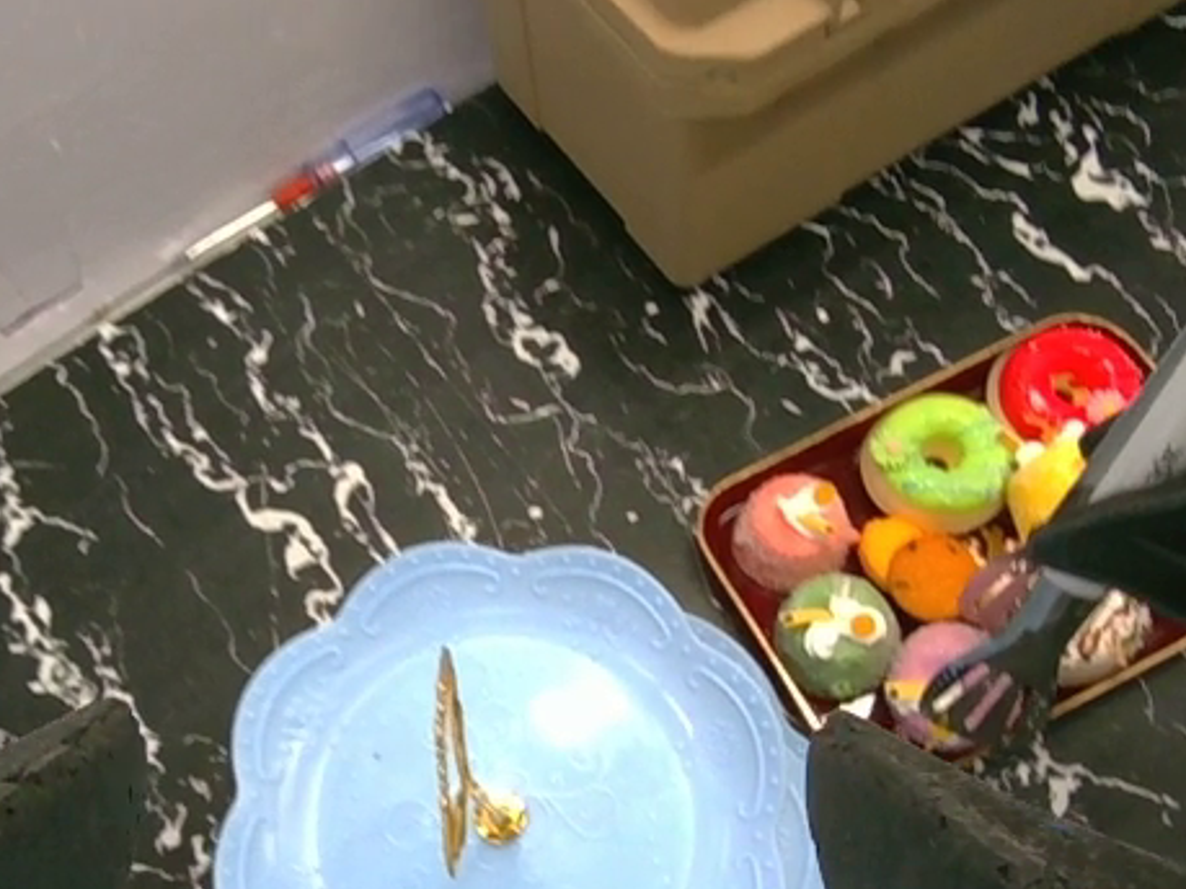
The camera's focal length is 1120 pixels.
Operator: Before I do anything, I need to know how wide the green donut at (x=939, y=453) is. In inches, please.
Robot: approximately 2.6 in
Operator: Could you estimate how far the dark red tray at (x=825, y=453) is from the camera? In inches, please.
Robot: approximately 21.8 in
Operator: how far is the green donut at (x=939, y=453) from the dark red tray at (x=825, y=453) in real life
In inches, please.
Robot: approximately 2.1 in
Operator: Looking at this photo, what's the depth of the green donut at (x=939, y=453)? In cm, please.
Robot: approximately 53.5 cm
